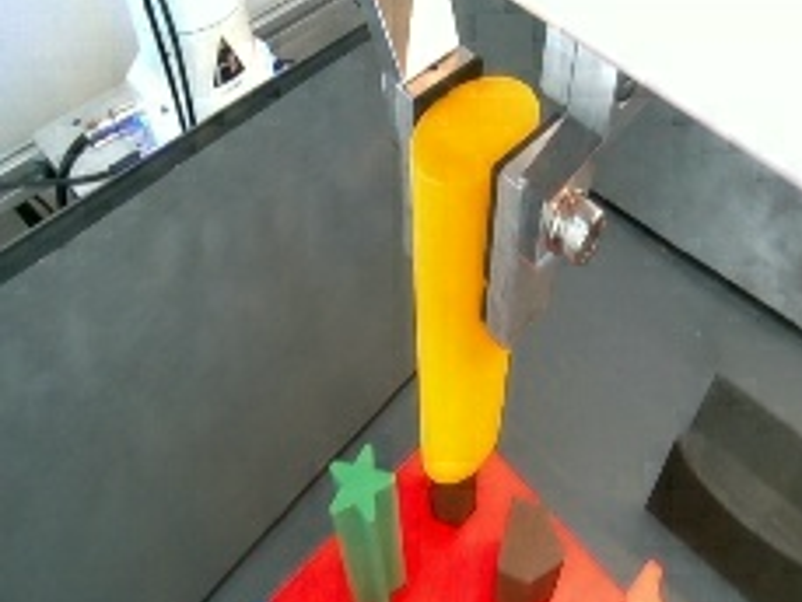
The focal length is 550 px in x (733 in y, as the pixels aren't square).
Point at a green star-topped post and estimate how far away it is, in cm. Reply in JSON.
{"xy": [365, 505], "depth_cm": 28.0}
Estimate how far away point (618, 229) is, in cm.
60.8
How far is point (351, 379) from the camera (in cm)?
47.1
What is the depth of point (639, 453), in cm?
47.1
